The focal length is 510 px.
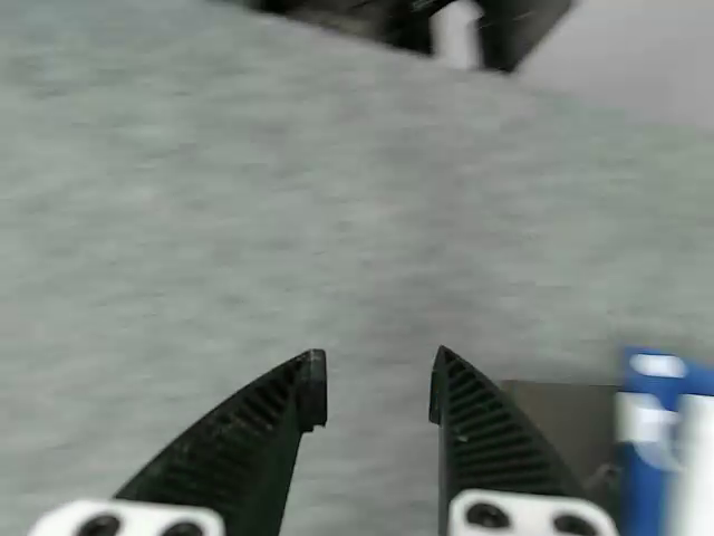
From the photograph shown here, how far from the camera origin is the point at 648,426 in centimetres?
20.9

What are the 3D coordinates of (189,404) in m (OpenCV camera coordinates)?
(-0.061, 0.055, 0.198)

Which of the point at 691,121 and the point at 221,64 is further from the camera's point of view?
the point at 691,121

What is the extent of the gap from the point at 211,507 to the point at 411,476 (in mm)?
152

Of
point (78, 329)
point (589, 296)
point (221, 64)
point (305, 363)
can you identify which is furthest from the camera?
point (589, 296)

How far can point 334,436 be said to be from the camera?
0.687 feet

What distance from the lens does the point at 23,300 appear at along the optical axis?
192 mm

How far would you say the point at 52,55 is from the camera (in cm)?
21.8

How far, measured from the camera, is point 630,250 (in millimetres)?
281

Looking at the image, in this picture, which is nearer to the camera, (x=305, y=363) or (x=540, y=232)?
(x=305, y=363)

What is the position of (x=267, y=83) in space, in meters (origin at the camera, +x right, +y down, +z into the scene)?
(-0.038, -0.087, 0.244)

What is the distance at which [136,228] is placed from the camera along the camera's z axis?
21.0cm

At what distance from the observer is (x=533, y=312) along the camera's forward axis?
25.2 centimetres

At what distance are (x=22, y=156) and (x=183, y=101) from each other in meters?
0.069

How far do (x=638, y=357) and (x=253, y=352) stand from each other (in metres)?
0.169

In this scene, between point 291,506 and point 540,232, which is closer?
point 291,506

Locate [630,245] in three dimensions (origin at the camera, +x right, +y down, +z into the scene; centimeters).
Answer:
(15.7, -1.0, 28.2)

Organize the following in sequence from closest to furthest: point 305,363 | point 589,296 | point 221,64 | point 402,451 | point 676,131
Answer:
point 305,363, point 402,451, point 221,64, point 589,296, point 676,131

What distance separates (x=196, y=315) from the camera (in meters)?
0.207

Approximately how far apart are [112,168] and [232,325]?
83mm

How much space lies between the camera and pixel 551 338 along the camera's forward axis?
251mm

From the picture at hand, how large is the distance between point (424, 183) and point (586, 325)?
0.358 ft

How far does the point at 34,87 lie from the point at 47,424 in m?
0.137
